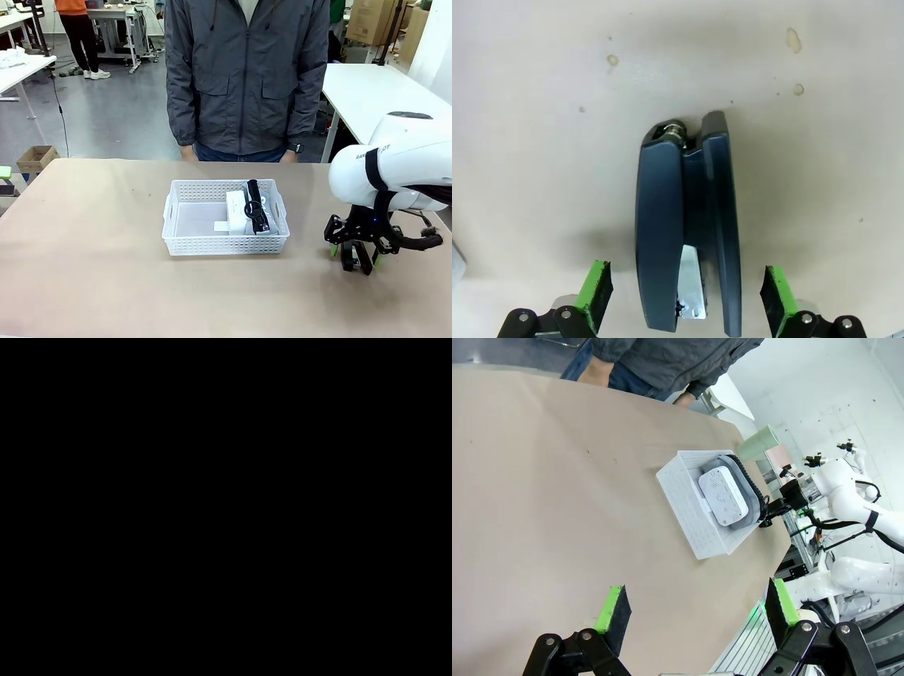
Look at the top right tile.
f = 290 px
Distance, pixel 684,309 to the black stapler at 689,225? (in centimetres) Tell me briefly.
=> Straight-line distance, pixel 684,309 to the black stapler at 689,225: 6.1 cm.
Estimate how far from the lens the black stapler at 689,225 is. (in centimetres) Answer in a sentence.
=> The distance from the camera to the black stapler at 689,225 is 11.3 cm.
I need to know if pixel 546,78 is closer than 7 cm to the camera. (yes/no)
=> No.
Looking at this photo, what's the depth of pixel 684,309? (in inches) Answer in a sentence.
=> In camera coordinates, pixel 684,309 has a depth of 5.6 in.
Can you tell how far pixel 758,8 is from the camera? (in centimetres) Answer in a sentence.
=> Pixel 758,8 lies at roughly 10.4 cm from the camera.
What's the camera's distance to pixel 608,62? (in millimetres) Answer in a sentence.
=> From where the picture was taken, pixel 608,62 is about 114 mm away.
